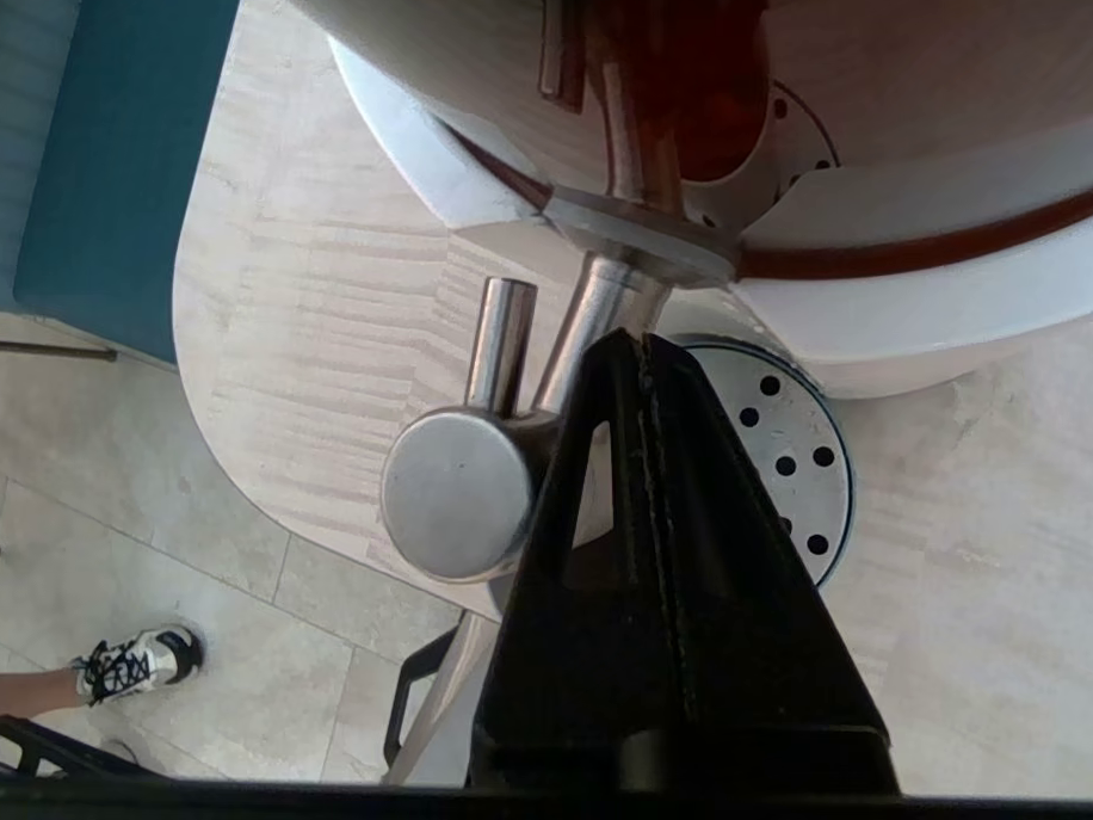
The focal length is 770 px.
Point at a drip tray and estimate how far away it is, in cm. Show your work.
Position in the image: (794, 437)
Edges: (727, 335), (847, 538)
Span in pixels = sqrt((847 - 727)**2 + (538 - 335)**2) = 236 px
Real span ~ 8.7 cm
Depth = focal length * real span / span in pixels = 770 * 8.7 / 236 = 28.4 cm
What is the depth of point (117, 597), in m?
1.584
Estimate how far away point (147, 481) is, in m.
1.556
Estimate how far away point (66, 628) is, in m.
1.647
